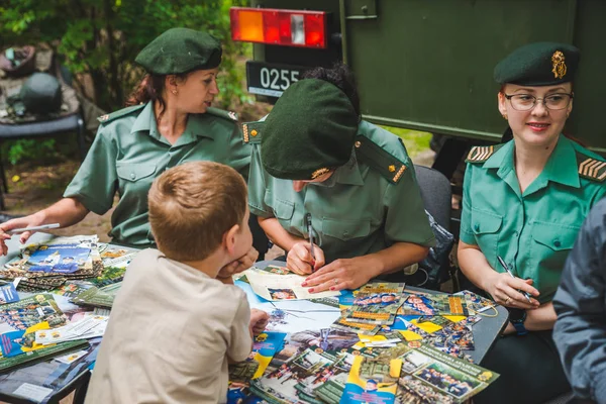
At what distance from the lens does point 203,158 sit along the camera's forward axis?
10.1ft

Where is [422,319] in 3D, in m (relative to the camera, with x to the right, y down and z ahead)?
(0.37, 0.36, 2.14)

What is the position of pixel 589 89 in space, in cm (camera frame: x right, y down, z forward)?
(123, -48, 299)

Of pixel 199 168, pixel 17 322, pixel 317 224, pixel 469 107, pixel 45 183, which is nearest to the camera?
pixel 199 168

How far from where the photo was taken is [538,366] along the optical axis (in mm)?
2355

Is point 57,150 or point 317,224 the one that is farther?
point 57,150

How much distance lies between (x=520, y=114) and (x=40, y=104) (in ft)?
14.0

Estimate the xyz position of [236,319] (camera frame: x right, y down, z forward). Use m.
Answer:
(-0.16, 0.29, 1.72)

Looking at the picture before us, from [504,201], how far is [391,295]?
60 cm

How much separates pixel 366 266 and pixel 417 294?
0.80 ft

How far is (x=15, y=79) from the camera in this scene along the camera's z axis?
6000mm

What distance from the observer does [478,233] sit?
2633mm

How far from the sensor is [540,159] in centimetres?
250

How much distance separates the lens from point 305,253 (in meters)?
2.50

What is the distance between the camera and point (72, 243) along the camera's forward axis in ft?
9.04

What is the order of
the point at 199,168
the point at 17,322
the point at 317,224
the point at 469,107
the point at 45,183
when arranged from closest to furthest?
1. the point at 199,168
2. the point at 17,322
3. the point at 317,224
4. the point at 469,107
5. the point at 45,183

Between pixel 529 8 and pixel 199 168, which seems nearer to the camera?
pixel 199 168

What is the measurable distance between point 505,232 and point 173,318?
1.38 m

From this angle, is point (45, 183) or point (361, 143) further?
point (45, 183)

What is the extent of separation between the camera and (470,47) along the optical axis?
329 centimetres

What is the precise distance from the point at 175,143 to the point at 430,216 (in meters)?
1.15

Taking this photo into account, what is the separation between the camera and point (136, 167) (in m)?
3.05

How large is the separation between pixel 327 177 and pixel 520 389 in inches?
38.5
